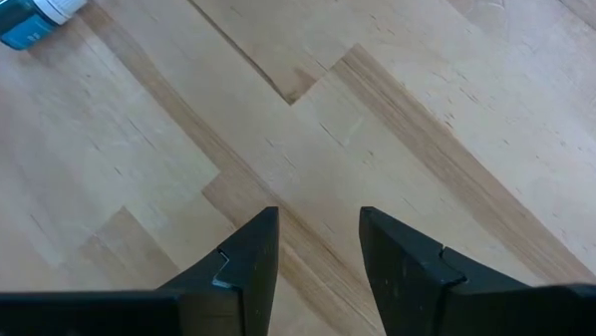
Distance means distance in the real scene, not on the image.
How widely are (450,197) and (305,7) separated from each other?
0.111 metres

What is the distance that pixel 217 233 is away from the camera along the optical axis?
0.480ft

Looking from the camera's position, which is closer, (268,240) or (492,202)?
(268,240)

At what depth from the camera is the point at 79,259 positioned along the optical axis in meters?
0.147

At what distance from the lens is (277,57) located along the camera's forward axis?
152 millimetres

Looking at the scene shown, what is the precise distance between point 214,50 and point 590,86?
0.173m

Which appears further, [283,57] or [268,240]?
[283,57]

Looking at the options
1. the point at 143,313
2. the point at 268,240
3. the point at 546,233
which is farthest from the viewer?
the point at 546,233

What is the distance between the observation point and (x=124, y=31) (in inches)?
6.12

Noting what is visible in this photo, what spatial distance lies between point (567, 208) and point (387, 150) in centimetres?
8.3

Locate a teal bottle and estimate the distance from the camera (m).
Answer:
(33, 11), 0.141 m

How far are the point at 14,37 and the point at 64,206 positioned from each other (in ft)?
0.257

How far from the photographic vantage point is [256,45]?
0.502 feet

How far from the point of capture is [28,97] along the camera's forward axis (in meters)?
0.154

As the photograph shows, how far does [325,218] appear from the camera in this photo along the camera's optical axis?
14.6 centimetres

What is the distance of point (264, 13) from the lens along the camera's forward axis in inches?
6.07

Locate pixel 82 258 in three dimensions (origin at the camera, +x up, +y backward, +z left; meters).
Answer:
(-0.042, -0.147, 0.099)

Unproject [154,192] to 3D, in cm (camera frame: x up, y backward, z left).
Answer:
(-1.1, -14.9, 6.6)
